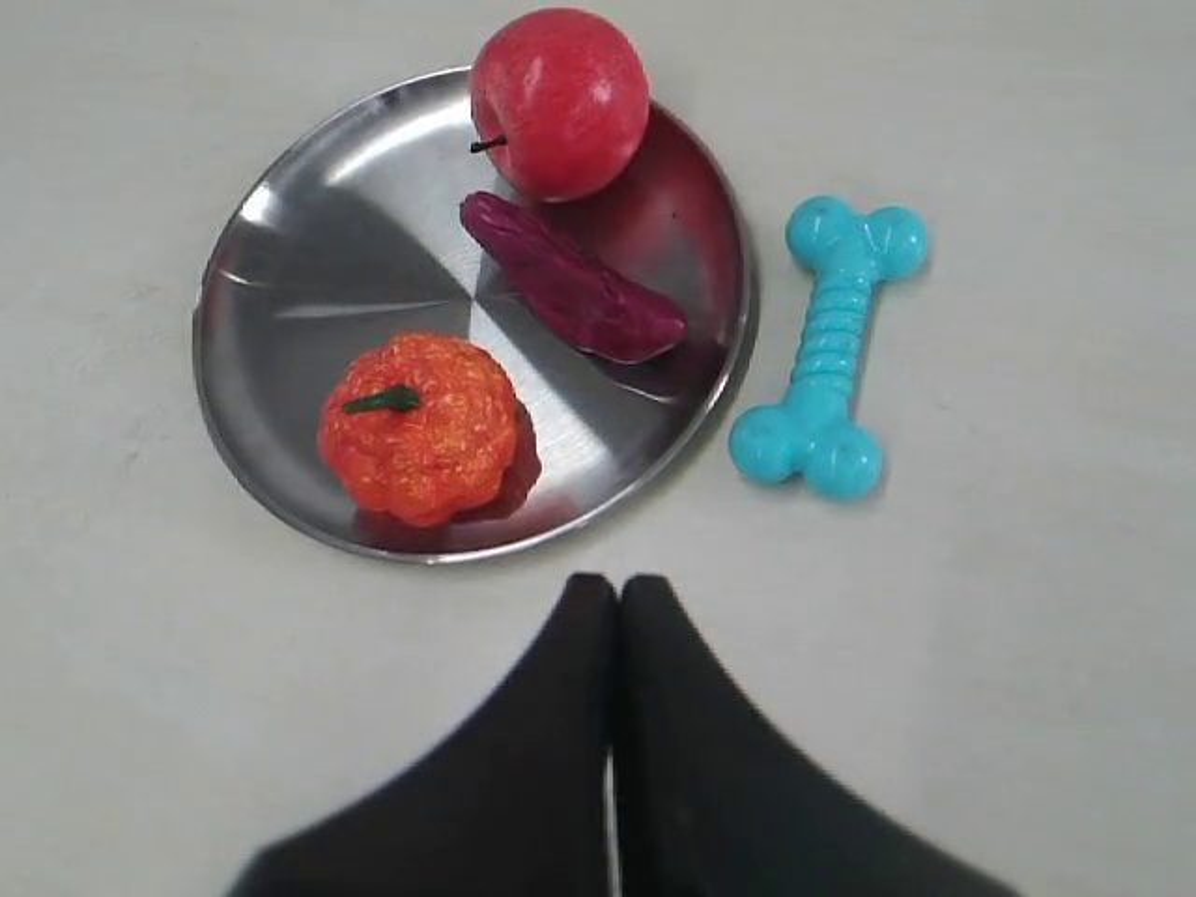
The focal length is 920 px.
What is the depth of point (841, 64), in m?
0.459
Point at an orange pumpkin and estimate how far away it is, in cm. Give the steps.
Position in the image: (419, 427)
Opposite edges: (338, 477), (511, 381)
Size in pixels = √((511 − 338)² + (477 − 381)²) = 198 px
True size ≈ 7.8 cm
Distance from the camera = focal length × true size ÷ size in pixels = 920 × 7.8 ÷ 198 = 36.2 cm
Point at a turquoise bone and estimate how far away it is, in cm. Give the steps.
Position in the image: (832, 342)
Opposite edges: (801, 477), (856, 210)
Size in pixels = √((856 − 801)² + (477 − 210)²) = 273 px
True size ≈ 11.8 cm
Distance from the camera = focal length × true size ÷ size in pixels = 920 × 11.8 ÷ 273 = 39.8 cm
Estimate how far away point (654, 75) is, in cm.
47.5
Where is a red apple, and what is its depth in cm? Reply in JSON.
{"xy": [557, 101], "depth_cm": 39.0}
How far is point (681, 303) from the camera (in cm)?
41.3
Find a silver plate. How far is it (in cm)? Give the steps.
Position in the image: (299, 264)
Opposite edges: (205, 271), (744, 375)
Size in pixels = √((744 − 205)² + (375 − 271)²) = 549 px
True size ≈ 26.0 cm
Distance from the camera = focal length × true size ÷ size in pixels = 920 × 26.0 ÷ 549 = 43.6 cm
